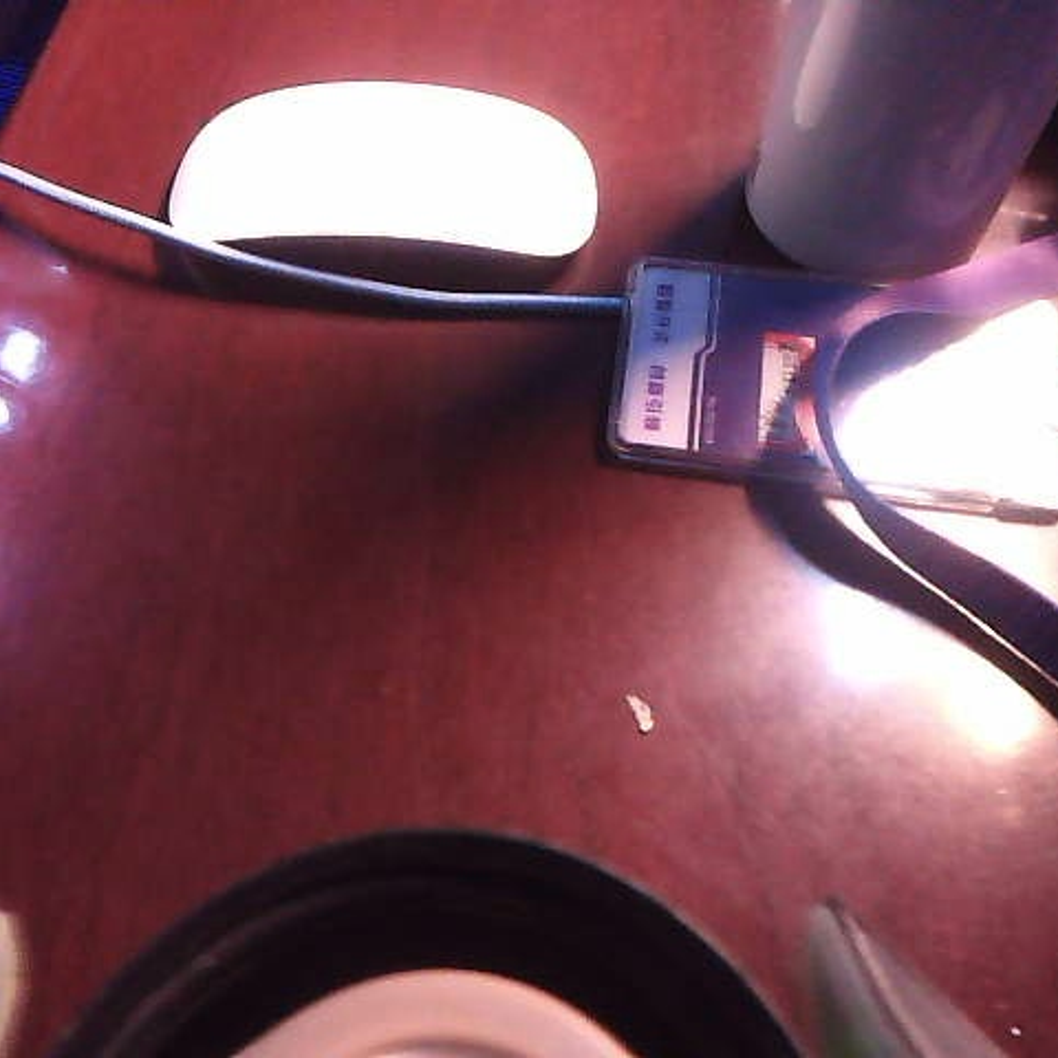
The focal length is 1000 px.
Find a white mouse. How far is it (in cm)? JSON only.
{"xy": [342, 159], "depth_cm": 26.9}
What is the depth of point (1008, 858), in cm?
18.7
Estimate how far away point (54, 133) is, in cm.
29.2
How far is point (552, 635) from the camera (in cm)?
20.9
